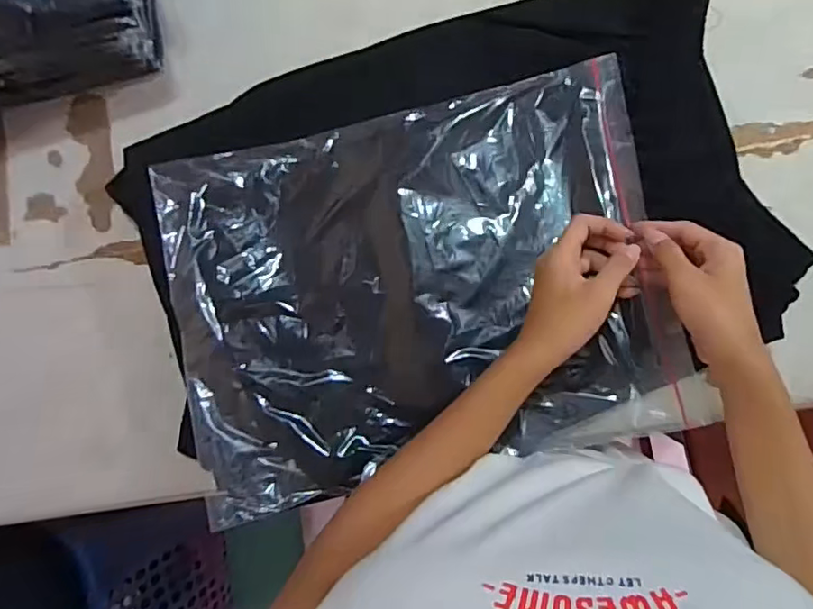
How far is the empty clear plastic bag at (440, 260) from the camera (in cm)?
45.7
